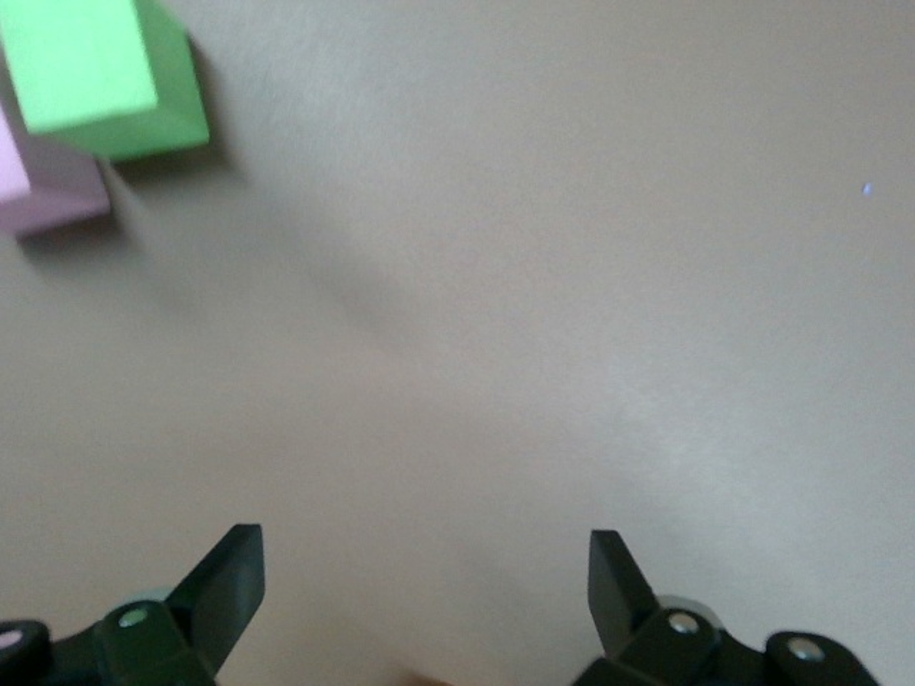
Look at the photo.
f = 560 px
Swinging the camera to the left, is the green block at (100, 67) lost from view earlier or later than the middle of the current shot?
Later

To extend this photo's scene beyond the green block at (100, 67), continuing away from the gripper, should I add canvas on the right or left edge?
Left

If the camera turned toward the pink block at (52, 186) and badly overshot, from which edge of the view would the pink block at (52, 186) leave, left or right?
Right

